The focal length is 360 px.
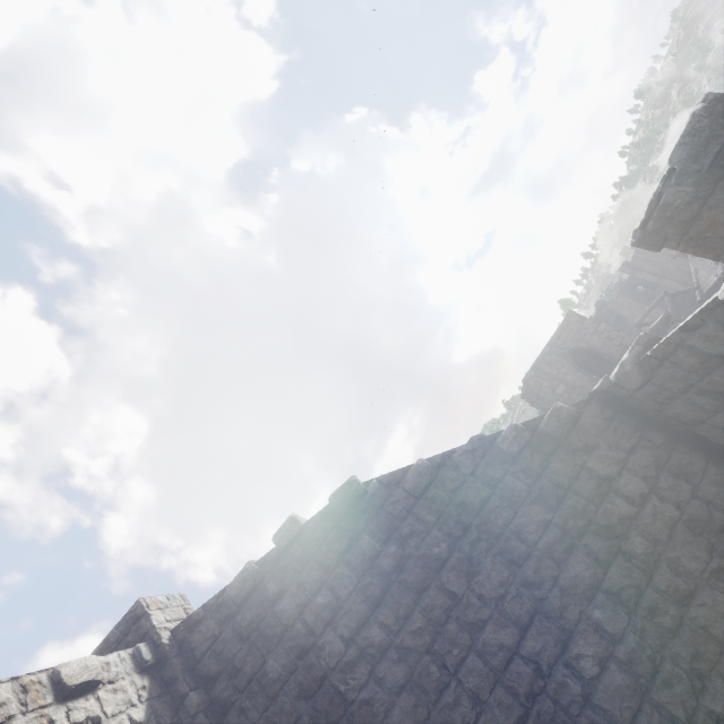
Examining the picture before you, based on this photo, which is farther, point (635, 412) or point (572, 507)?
point (635, 412)

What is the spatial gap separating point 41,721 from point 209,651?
243 centimetres

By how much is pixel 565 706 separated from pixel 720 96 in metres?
7.04

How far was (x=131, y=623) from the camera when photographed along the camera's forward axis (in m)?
6.81

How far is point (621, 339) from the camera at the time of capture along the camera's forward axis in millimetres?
23688

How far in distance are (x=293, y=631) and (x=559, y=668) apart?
414cm

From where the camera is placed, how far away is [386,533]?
6.61 metres

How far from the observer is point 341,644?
596 cm

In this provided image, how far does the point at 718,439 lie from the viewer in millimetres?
5746

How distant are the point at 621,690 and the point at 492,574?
1961 mm

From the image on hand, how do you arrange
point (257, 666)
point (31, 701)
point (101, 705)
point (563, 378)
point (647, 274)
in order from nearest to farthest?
point (31, 701) < point (101, 705) < point (257, 666) < point (563, 378) < point (647, 274)

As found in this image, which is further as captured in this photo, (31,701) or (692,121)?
(31,701)

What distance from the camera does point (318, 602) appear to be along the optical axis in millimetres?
6359

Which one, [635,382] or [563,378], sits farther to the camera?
[563,378]

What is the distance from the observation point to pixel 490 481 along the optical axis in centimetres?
660

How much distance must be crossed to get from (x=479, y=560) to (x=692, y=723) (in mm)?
2947

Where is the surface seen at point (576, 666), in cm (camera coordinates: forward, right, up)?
(509, 301, -429)

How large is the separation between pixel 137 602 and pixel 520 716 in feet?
22.4

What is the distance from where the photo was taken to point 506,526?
6.17m

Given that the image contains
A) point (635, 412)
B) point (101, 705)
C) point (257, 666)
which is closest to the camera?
point (101, 705)

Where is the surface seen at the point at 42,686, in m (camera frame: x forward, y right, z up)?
(4.84, -4.28, -4.34)

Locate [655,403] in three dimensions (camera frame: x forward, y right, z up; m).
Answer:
(6.07, 4.92, -0.69)

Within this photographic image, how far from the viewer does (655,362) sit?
5.38 m
